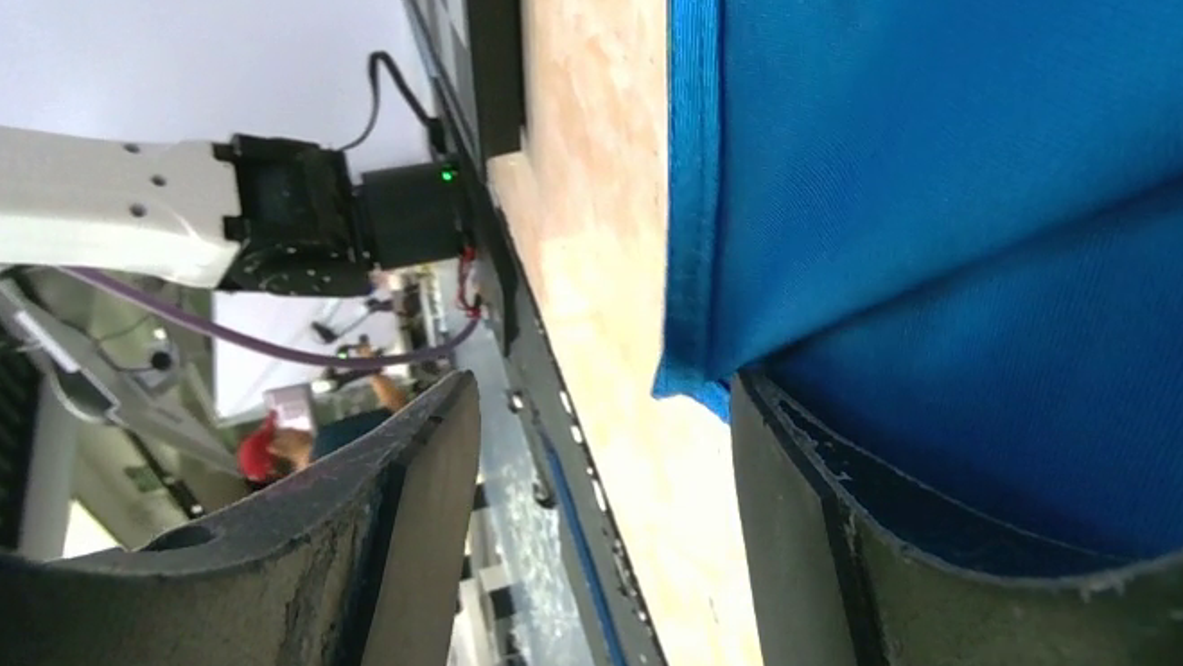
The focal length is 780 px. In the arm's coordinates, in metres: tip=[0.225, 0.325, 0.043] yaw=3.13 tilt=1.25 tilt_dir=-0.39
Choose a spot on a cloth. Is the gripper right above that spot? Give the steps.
Cloth: pixel (1029, 151)
Where the gripper would land: (711, 362)
Gap right in the picture ≈ 0.057 m
Gap up in the picture ≈ 0.065 m
Picture right, in the arm's axes = (cos(yaw), sin(yaw)) = (cos(3.13), sin(3.13)) = (-1.000, 0.012)
Picture up, in the arm's axes = (-sin(yaw), cos(yaw)) = (-0.012, -1.000)
Move = gap right × picture right + gap up × picture up = 0.057 × (-1.000, 0.012) + 0.065 × (-0.012, -1.000) = (-0.058, -0.064) m
New position = tip + move = (0.225, 0.325) + (-0.058, -0.064) = (0.167, 0.261) m
Distance to move = √((-0.058)² + (-0.064)²) = 0.086 m
Lined up (within 0.02 m)? 0.086 ≥ 0.02, so no
